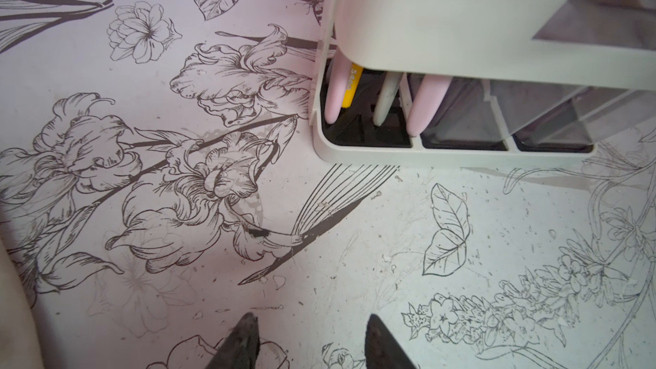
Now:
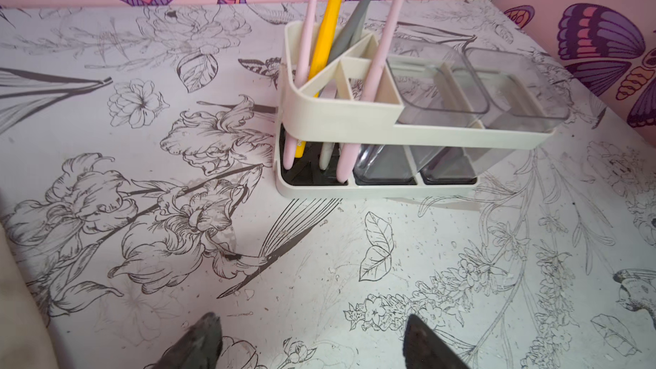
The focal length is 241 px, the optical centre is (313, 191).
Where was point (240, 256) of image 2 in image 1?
[267, 232]
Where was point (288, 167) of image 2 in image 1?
[331, 120]
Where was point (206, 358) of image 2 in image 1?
on the gripper
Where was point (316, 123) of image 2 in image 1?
[401, 26]
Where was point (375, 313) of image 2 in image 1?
[443, 319]
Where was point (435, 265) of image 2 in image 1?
[527, 261]
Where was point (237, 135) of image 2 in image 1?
[265, 77]
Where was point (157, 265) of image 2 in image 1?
[165, 237]
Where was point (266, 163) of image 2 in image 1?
[302, 113]
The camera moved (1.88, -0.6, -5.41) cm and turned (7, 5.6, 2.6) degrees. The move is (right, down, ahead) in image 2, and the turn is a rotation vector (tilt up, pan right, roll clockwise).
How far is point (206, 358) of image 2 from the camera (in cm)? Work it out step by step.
In image 1: it moves with the camera, so can't triangulate
Depth ≈ 8.3 cm
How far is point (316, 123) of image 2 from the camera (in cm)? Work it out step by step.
In image 1: (401, 26)
Lens distortion: small, but non-square pixels can throw off triangulation
Depth ≈ 14.9 cm
